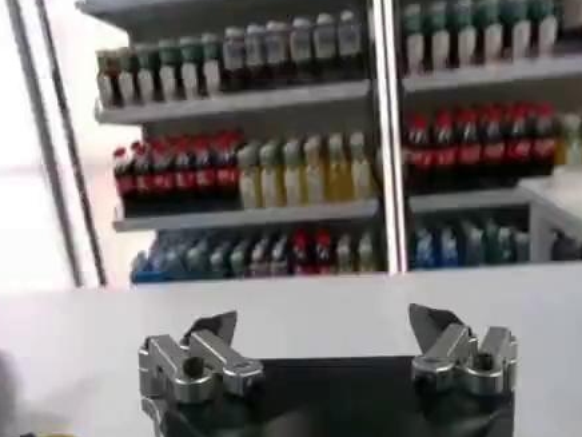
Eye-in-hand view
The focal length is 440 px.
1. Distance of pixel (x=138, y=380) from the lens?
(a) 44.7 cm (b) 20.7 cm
a
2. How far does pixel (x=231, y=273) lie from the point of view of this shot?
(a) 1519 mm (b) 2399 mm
a
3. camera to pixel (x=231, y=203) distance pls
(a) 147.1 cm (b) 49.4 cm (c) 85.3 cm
a
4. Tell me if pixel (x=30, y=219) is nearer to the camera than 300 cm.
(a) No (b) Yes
b
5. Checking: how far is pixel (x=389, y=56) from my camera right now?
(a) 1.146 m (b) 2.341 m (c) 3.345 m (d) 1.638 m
a
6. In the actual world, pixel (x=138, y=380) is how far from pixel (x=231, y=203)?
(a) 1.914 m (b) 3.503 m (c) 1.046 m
c
